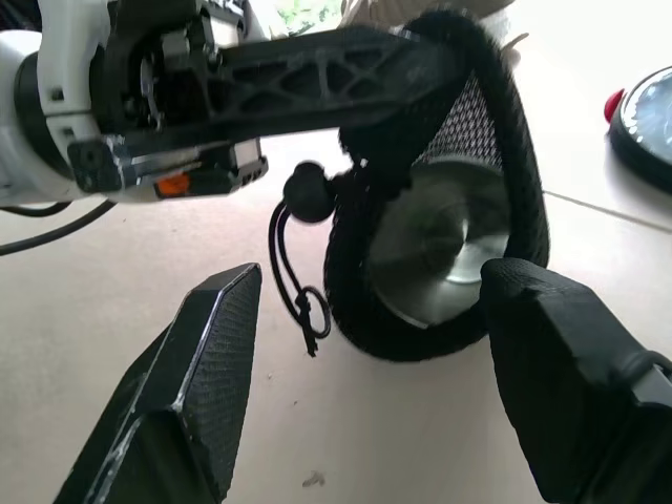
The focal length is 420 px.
From where the camera sits, does the spot at pixel <518, 107> lie nearer than the metal cup at pixel <435, 247>? (Y/N)
Y.
What's the depth to the spot at pixel <202, 19>, in mm?
108 mm.
quick q: the spot at pixel <181, 138> farther from cam than the spot at pixel <181, 247>? (Y/N)
N.
Depth to the spot at pixel <525, 224>, please. (Unit: mm)
143 mm.
What is the true 3D distance from the spot at pixel <19, 89> to the metal cup at pixel <435, 247>, in mm?
157 mm.
Could you work out the distance between the spot at pixel <202, 19> and the spot at pixel <122, 125>, in mm?
36 mm.
